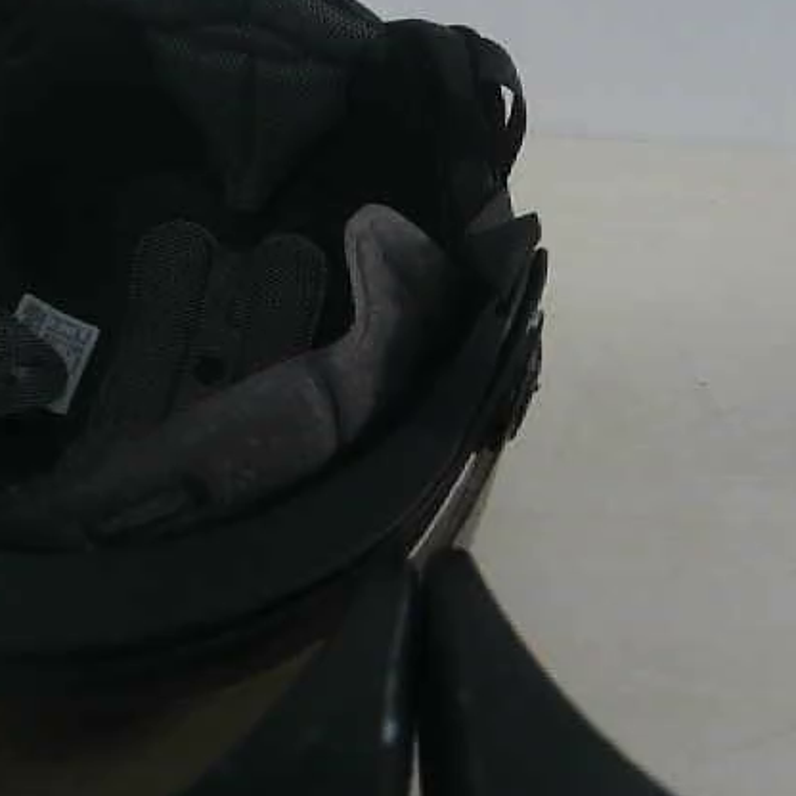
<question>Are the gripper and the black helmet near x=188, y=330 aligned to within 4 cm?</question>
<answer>No.</answer>
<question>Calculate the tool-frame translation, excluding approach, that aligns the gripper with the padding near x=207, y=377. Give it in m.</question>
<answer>Left by 0.082 m, then down by 0.058 m.</answer>
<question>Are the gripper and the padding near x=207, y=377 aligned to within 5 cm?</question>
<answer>No.</answer>
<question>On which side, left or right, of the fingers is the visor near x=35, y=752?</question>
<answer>Left.</answer>
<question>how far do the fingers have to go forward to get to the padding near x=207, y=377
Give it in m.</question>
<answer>Approximately 0.234 m.</answer>
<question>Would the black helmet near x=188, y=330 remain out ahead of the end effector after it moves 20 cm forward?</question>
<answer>Yes.</answer>
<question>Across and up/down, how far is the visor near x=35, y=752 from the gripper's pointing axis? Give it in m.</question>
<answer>Left by 0.110 m, then down by 0.124 m.</answer>
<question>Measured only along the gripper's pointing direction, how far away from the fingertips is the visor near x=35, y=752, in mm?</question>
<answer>Approximately 114 mm.</answer>
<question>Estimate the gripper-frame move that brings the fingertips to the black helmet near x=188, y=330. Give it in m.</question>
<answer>Left by 0.091 m, then down by 0.043 m, then forward by 0.247 m.</answer>
